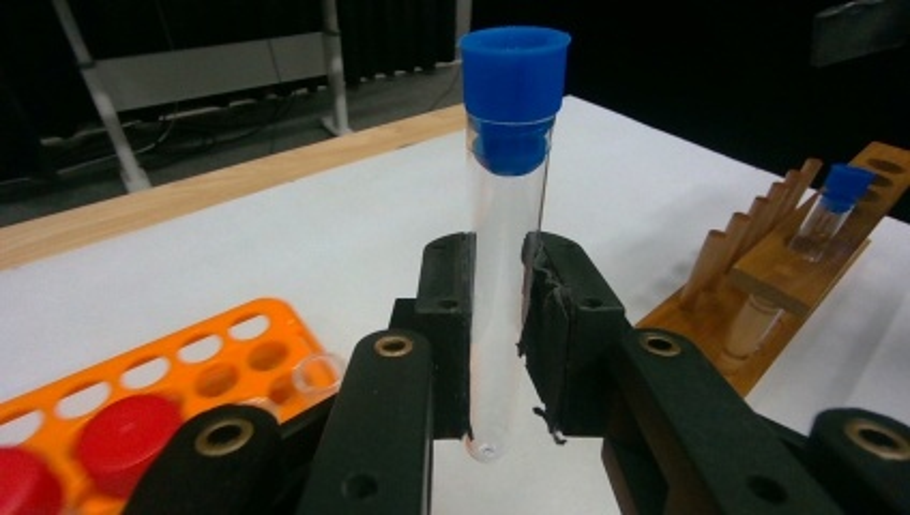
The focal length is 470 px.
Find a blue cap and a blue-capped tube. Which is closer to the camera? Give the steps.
Blue cap: at (848, 181), depth: about 21.2 cm
Blue-capped tube: at (514, 56), depth: about 5.7 cm
Compare the depths: 5.7 < 21.2
Answer: blue-capped tube
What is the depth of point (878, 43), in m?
0.227
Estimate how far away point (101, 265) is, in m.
0.321
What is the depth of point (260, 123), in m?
1.963
